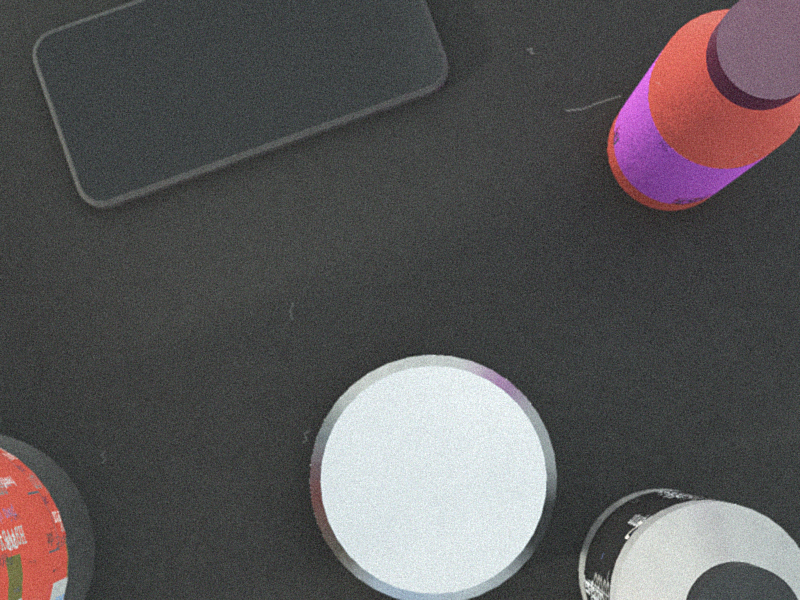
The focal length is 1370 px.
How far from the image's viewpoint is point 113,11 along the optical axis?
0.508 meters

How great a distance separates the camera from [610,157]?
19.98 inches

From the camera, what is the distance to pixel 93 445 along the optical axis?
50.2cm

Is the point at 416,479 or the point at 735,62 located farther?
the point at 416,479

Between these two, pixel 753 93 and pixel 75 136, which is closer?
pixel 753 93

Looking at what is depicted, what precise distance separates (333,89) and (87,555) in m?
0.191

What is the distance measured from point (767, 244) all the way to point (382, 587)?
0.625 feet

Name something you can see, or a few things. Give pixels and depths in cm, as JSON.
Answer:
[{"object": "phone", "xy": [223, 82], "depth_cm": 50.6}]

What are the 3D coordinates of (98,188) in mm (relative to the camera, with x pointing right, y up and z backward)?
(-111, 41, -502)

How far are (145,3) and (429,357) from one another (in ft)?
0.560

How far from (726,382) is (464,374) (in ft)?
0.342

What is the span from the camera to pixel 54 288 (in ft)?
1.664

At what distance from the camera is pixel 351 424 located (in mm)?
468

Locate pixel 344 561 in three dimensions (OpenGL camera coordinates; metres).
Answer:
(-0.019, -0.089, -0.466)

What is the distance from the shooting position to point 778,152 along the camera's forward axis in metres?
0.512

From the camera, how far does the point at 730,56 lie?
1.218ft

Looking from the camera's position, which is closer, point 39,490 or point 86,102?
point 39,490

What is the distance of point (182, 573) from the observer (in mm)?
498
